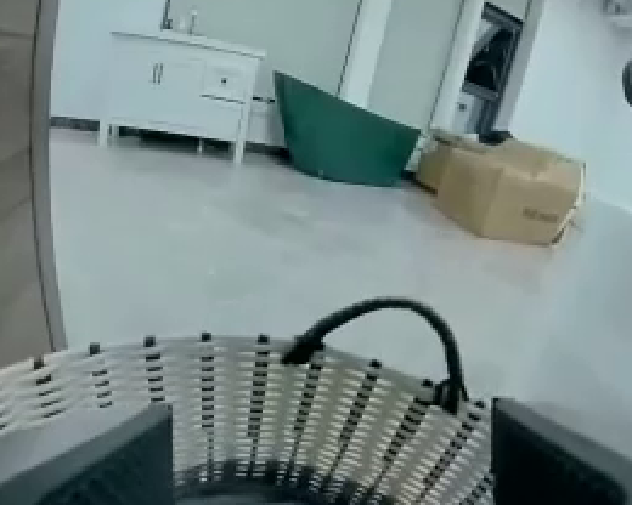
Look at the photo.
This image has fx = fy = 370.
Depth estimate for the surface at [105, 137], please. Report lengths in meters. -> 2.19
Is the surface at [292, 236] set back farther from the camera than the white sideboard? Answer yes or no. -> no
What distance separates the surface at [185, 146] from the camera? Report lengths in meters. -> 2.62
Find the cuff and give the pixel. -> not in the image
